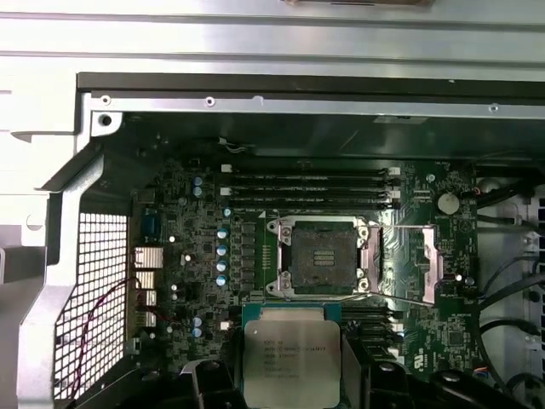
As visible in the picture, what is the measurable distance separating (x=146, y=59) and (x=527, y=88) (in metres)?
0.314

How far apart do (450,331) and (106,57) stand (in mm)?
421

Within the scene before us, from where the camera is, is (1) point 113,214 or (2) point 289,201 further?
(2) point 289,201

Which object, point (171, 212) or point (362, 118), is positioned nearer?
point (362, 118)

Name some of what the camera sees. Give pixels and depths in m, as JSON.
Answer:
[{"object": "cpu", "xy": [291, 359], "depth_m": 0.149}, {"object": "empty socket", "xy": [324, 256], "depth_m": 0.305}]

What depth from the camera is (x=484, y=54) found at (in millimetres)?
337

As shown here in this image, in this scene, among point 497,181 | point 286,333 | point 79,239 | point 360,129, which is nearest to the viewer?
point 286,333

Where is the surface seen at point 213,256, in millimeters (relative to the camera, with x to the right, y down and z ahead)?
(-53, 42, 306)

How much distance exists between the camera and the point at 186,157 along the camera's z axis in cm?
30.8

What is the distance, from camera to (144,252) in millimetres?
276

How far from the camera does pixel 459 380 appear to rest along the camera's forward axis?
0.103 metres

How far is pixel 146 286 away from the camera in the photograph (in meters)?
0.277

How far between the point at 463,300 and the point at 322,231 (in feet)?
0.477

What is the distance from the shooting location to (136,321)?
0.284 metres

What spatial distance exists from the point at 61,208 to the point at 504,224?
369 mm

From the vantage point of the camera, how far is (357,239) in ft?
1.004

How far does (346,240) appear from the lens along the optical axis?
1.002 feet

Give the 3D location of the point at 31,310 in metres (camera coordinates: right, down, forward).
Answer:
(-0.113, 0.048, 0.158)
